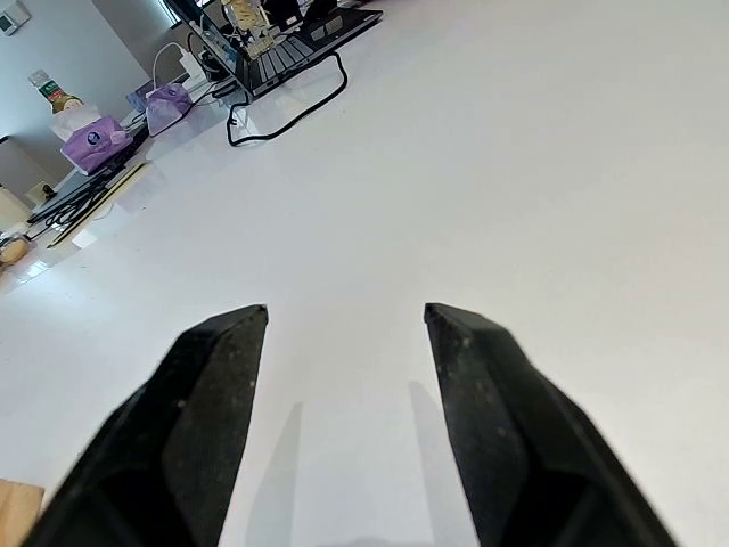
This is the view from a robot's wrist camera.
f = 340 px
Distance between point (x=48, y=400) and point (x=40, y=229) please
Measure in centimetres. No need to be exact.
Just about 59 centimetres.
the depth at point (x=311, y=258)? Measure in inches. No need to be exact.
About 8 inches from the camera.
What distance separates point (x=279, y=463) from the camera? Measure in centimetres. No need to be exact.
About 12 centimetres.
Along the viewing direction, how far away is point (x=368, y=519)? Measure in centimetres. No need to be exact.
10 centimetres.
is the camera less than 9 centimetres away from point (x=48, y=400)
no
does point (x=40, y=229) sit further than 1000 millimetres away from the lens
no
